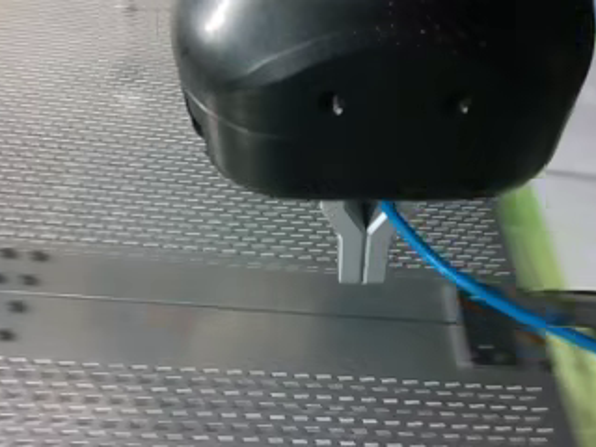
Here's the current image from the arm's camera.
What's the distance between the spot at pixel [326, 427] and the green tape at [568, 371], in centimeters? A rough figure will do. Roughly 25 cm in a straight line.
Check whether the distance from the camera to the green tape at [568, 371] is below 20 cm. No
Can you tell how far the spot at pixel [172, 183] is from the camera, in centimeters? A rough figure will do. The depth is 65 cm.
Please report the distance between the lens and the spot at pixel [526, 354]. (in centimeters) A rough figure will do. It's 54 cm away.
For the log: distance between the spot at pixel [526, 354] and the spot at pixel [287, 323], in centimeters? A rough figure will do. About 24 cm.
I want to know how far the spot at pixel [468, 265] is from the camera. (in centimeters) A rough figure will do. The camera is 62 cm from the spot at pixel [468, 265].
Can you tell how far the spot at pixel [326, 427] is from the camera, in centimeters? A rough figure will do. The depth is 47 cm.
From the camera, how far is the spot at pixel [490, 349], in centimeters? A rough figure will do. Its depth is about 54 cm.
